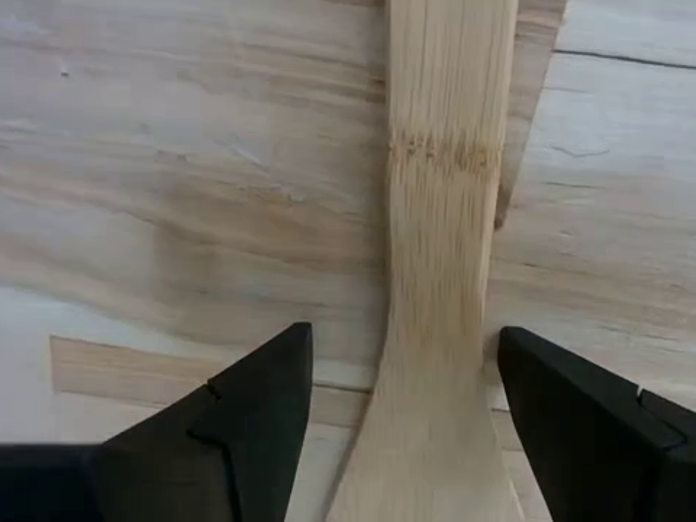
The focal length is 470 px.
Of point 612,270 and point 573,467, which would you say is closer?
point 573,467

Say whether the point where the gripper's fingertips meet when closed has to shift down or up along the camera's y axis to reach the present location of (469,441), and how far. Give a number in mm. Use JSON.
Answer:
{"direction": "down", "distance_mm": 23}

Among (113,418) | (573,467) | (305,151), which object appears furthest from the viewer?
(113,418)

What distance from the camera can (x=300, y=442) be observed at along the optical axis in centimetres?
9.3

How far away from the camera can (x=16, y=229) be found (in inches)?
4.10

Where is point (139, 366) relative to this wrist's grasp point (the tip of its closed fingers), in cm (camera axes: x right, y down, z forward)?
(-6.5, 0.6, 0.7)

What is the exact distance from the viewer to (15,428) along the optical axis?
0.127 m

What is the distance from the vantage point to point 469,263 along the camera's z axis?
0.307ft

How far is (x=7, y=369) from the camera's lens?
0.119m

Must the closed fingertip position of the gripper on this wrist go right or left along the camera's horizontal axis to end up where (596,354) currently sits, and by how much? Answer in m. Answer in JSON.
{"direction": "right", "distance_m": 0.043}

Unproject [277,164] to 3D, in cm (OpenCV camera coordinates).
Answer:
(-1.4, -1.9, 9.4)

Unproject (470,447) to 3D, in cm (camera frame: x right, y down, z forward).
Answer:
(2.9, 4.4, 11.0)

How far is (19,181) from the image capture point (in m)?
0.100

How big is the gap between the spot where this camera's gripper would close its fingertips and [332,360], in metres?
0.018

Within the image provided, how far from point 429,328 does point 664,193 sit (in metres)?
0.054

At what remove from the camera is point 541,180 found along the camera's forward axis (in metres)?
0.092

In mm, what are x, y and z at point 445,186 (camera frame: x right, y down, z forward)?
(19, -14, 88)

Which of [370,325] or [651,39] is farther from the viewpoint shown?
[370,325]

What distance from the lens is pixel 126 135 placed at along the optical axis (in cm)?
9.4

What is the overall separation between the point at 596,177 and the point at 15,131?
116mm

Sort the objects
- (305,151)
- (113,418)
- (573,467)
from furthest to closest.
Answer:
(113,418)
(305,151)
(573,467)

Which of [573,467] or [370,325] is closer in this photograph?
[573,467]

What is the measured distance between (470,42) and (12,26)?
8.4 centimetres

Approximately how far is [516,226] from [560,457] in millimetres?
44

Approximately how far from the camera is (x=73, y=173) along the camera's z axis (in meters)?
0.098

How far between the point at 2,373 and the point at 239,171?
0.273ft
